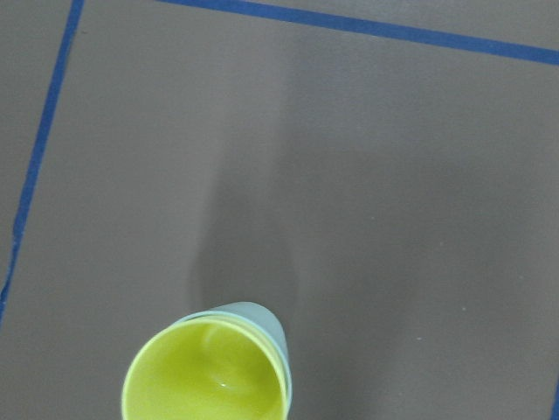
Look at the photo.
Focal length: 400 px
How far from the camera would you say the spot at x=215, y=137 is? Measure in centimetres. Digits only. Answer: 29.6
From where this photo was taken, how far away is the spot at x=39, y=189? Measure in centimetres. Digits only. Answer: 30.8
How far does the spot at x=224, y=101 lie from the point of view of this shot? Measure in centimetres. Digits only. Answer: 29.7
